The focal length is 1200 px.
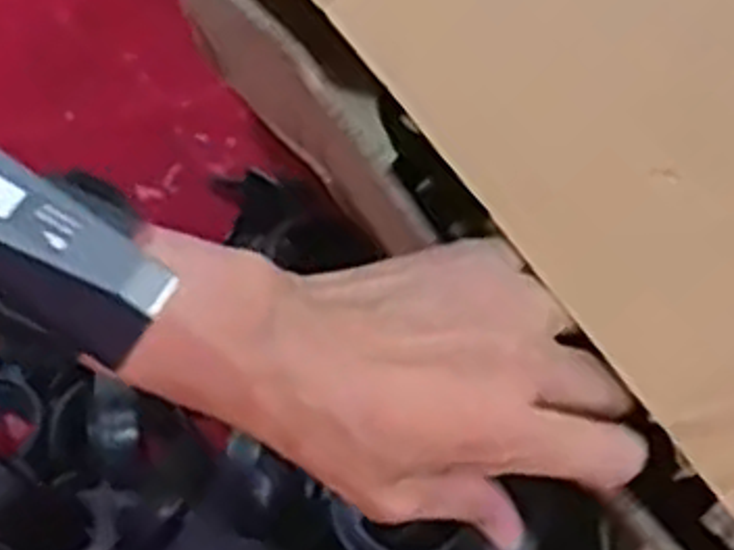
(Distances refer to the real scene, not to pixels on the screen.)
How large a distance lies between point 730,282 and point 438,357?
0.297 feet

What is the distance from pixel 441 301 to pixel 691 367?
80 millimetres

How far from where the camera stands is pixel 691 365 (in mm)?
393

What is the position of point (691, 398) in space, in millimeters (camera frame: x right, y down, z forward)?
(99, 39, 394)

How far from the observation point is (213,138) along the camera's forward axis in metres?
0.700

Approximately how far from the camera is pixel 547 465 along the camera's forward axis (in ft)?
1.331

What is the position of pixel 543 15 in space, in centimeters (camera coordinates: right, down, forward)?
(5.4, -8.2, 40.0)

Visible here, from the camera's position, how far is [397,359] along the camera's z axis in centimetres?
40.2

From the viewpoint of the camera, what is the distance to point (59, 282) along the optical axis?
0.331 meters

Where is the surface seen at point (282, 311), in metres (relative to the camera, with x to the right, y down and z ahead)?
(-0.029, 0.012, 0.403)

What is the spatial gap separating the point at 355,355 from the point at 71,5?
413mm

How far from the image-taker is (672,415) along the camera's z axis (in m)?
0.399

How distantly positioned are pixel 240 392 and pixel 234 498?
0.249m

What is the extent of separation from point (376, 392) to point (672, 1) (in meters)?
0.148

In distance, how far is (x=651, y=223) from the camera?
0.394 meters

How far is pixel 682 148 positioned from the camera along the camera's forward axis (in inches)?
15.04

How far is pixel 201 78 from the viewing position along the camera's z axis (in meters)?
0.703
